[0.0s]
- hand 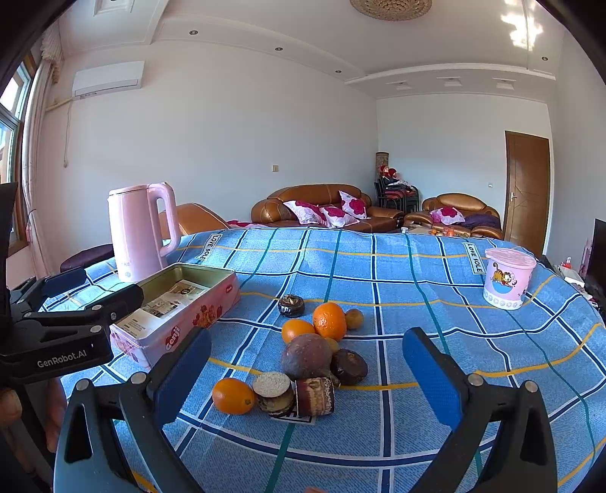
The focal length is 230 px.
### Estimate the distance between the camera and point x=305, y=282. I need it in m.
Roughly 0.41 m.

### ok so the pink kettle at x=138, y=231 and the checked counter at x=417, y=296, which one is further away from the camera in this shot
The pink kettle.

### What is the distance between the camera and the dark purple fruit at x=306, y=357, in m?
Roughly 0.19 m.

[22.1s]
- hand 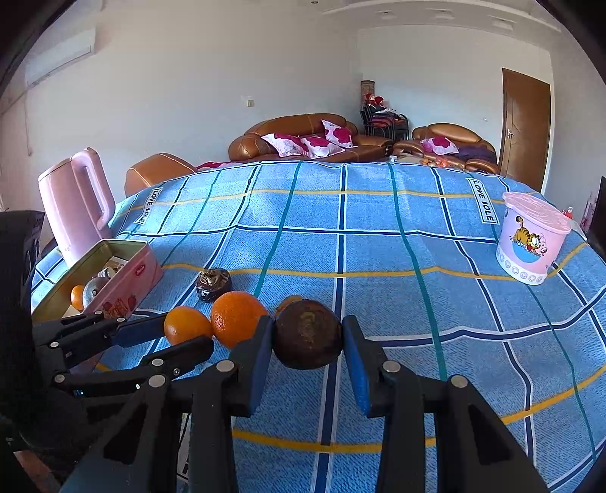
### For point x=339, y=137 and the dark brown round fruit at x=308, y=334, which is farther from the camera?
Point x=339, y=137.

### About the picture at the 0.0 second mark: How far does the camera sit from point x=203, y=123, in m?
Roughly 2.05 m.

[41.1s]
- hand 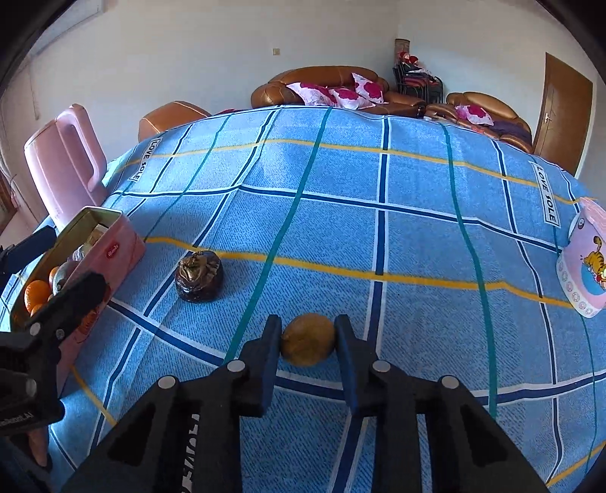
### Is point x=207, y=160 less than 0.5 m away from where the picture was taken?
Yes.

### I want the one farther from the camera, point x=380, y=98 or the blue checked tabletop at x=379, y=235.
Point x=380, y=98.

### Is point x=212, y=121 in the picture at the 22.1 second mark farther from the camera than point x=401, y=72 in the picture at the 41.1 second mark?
No.

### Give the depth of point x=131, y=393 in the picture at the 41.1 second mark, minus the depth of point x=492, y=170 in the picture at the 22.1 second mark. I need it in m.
-1.99 m.

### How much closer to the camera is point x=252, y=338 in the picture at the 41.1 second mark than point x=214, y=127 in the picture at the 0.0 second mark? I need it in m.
2.02 m.

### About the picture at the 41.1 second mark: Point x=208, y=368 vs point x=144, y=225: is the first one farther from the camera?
No.

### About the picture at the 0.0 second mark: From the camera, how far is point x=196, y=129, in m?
Roughly 2.02 m.

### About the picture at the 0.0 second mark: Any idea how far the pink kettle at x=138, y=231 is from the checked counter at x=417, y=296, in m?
Roughly 0.57 m.

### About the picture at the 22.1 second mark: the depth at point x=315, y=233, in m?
Roughly 0.29 m.

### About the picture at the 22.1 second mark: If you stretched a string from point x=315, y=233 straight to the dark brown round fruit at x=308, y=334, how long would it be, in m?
Roughly 0.20 m.

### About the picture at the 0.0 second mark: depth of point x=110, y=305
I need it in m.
Roughly 0.11 m.

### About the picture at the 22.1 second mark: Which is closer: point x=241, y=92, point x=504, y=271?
Point x=504, y=271.

